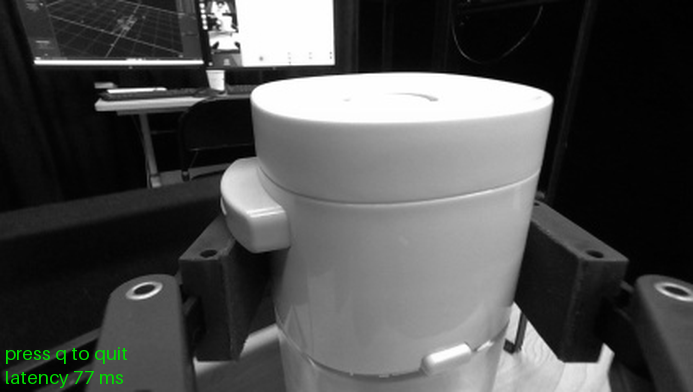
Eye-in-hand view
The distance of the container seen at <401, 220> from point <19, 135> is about 198 cm.
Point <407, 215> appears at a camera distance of 6 cm.
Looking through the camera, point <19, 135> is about 147 cm away.
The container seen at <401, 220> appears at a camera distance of 6 cm.
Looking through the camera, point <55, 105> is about 152 cm away.
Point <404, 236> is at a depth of 6 cm.
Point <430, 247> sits 6 cm from the camera.
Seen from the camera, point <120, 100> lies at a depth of 132 cm.
